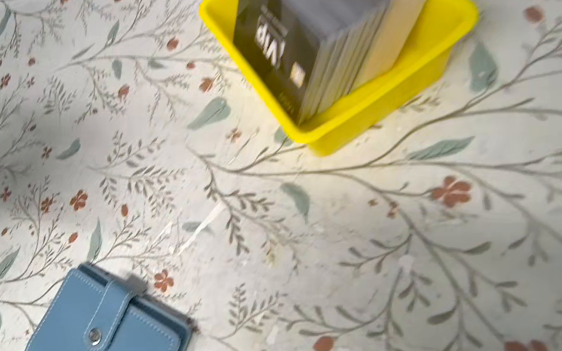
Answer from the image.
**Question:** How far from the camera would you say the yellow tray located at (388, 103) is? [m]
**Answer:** 0.24 metres

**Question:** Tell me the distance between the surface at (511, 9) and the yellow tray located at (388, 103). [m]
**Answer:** 0.08 metres

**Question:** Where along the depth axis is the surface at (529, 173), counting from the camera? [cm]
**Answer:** 22 centimetres

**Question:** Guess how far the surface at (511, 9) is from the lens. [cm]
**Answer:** 26 centimetres

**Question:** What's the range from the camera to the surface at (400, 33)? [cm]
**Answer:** 24 centimetres

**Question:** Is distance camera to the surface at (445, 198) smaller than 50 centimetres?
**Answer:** Yes

